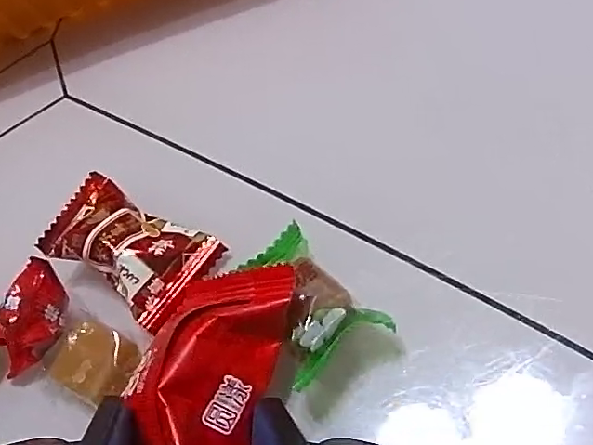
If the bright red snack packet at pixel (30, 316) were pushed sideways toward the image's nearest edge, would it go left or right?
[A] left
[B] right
[A] left
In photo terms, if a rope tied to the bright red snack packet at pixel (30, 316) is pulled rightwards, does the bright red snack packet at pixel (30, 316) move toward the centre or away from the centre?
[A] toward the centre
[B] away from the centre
[A] toward the centre
